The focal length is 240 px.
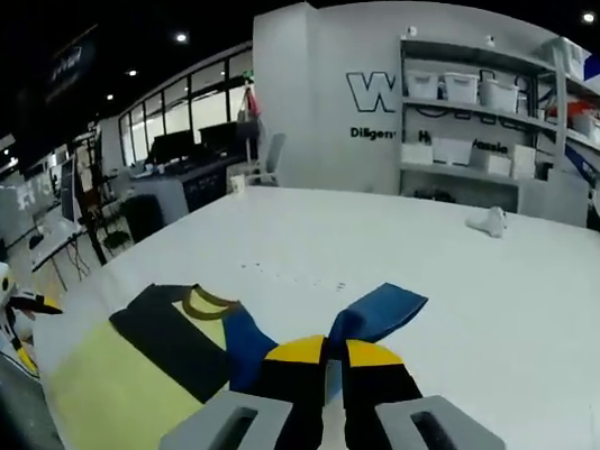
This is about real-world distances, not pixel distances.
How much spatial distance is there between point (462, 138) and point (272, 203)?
7.082 ft

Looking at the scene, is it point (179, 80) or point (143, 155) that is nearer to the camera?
point (179, 80)

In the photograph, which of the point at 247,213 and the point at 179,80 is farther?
the point at 179,80

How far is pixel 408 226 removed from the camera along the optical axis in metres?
0.65

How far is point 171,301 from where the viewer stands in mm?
420

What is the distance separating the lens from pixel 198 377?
26.4cm

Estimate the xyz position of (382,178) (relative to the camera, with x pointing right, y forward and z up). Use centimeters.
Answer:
(90.2, 248.0, 51.3)

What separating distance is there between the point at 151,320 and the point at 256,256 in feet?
0.97

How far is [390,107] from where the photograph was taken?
2139 millimetres

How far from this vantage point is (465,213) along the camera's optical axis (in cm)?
69.2

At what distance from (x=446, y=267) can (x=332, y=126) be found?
2.38 m

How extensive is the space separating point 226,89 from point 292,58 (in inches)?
68.62

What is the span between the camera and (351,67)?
83.83 inches

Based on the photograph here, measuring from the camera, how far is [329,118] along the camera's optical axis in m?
2.46

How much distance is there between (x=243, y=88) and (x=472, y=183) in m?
3.44

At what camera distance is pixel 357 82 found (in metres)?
2.17

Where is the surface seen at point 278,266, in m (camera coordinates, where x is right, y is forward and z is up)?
(-0.049, 0.522, -0.092)

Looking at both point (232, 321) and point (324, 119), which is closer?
point (232, 321)

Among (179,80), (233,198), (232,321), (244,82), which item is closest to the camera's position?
(232,321)

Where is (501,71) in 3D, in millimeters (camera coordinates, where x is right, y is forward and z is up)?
(2017, 1386, 1650)

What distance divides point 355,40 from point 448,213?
7.694ft

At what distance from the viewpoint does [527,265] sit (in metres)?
0.38

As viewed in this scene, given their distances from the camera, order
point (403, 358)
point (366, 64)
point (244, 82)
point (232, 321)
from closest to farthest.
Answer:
point (403, 358)
point (232, 321)
point (366, 64)
point (244, 82)
